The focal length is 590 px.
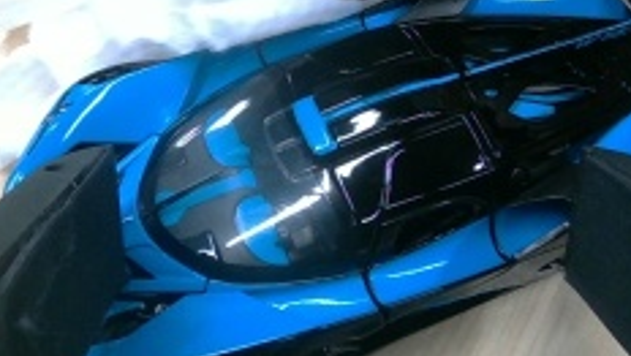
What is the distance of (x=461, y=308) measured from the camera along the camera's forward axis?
4.49 inches

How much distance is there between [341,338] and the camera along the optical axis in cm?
9.0

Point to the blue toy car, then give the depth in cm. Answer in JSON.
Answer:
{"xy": [365, 186], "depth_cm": 8.9}

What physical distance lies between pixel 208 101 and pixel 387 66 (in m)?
0.031

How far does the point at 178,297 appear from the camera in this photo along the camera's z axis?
8.7 cm

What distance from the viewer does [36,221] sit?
0.221 feet

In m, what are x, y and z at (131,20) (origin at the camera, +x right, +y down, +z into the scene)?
(-0.037, -0.032, 0.115)

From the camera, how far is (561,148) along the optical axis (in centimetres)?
9.6

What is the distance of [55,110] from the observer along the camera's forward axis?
10.0 cm

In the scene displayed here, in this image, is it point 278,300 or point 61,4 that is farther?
point 61,4

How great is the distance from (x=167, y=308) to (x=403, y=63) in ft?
0.175

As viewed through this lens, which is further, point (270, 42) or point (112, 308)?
point (270, 42)

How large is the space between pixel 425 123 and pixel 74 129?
58mm

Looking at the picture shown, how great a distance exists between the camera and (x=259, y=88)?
0.323 ft

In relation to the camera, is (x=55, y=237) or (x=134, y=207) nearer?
(x=55, y=237)

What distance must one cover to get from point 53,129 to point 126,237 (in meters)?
0.025

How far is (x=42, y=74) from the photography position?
13.3 cm

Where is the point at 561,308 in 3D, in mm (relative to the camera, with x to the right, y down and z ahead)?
(50, 26, 123)
